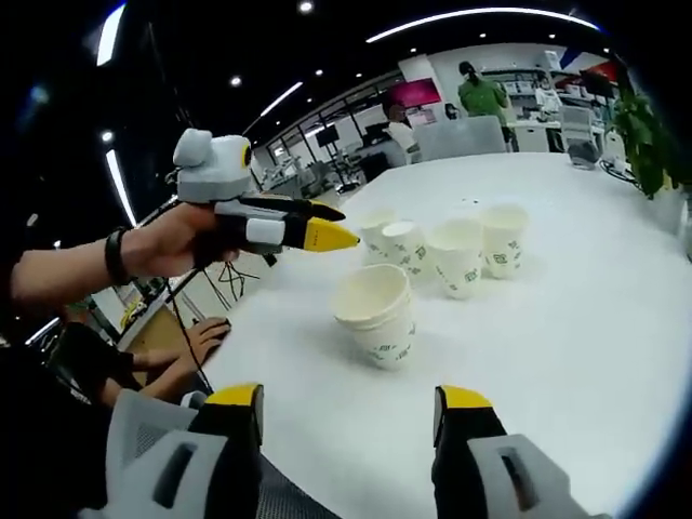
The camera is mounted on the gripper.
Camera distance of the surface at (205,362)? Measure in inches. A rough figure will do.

~15 in.

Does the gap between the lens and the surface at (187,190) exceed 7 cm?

Yes.

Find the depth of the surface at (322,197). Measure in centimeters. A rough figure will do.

~452 cm.

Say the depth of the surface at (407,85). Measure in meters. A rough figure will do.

~2.02 m.

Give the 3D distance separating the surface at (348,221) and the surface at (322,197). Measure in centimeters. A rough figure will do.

~415 cm.

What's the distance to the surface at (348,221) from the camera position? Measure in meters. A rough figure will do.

~0.68 m.

